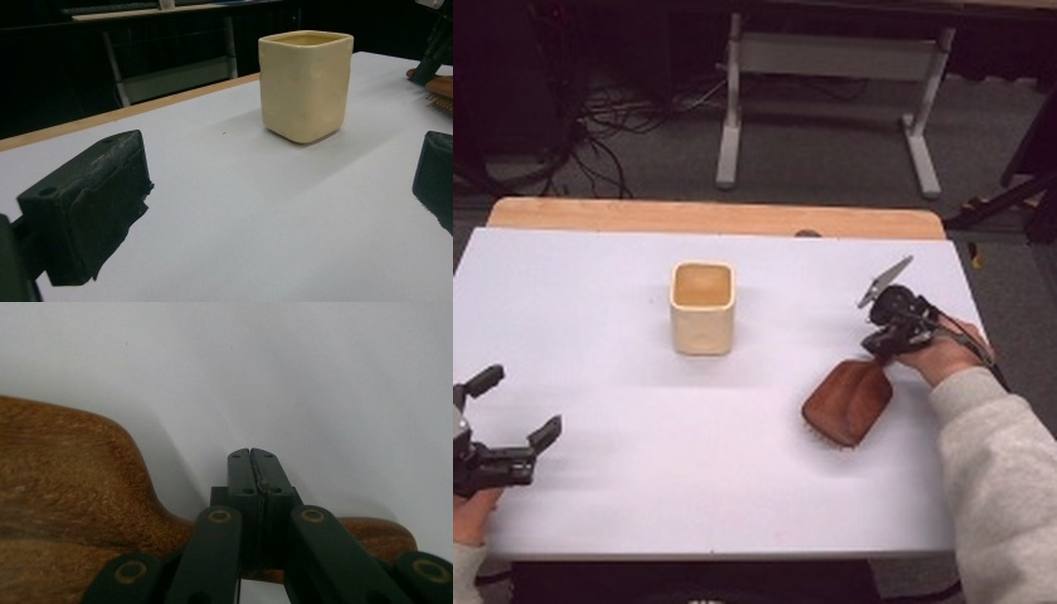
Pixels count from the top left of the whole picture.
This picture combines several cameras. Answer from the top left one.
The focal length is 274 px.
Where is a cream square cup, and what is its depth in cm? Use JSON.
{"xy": [305, 84], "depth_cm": 27.3}
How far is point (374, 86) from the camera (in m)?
0.481
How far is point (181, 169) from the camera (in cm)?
28.8
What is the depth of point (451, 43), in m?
0.386
